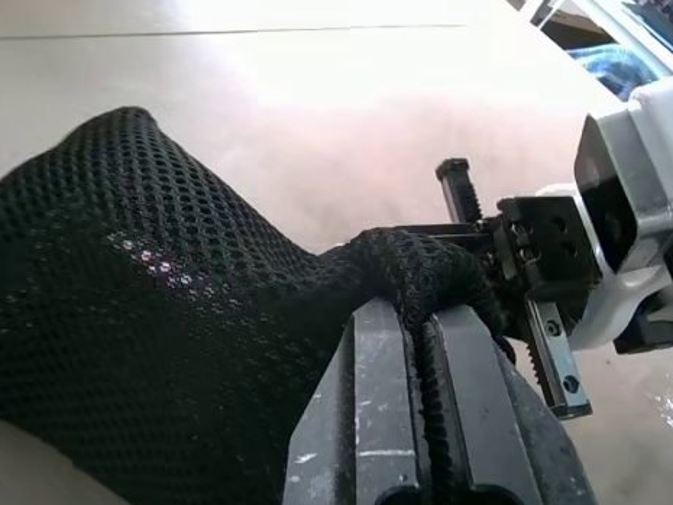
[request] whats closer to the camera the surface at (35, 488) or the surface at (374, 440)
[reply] the surface at (374, 440)
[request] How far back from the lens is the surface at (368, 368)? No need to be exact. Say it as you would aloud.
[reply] seven centimetres
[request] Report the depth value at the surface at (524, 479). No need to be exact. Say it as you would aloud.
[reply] six centimetres
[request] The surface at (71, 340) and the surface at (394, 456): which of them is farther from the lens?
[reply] the surface at (71, 340)
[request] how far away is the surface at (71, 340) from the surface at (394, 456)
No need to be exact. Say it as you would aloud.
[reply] ten centimetres
